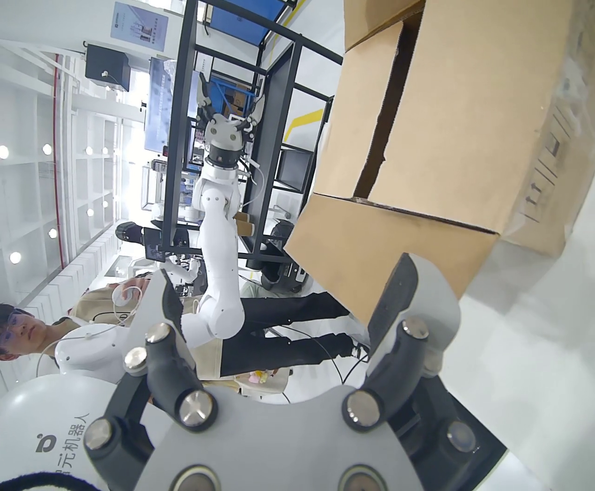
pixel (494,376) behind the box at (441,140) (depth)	0.078 meters
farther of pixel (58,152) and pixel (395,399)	Pixel (58,152)
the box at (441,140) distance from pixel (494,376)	0.303 meters
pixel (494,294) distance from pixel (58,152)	5.868 meters
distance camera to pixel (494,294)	0.280 meters
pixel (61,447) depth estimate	0.204 meters
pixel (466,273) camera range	0.172 meters
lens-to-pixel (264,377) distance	1.266 meters
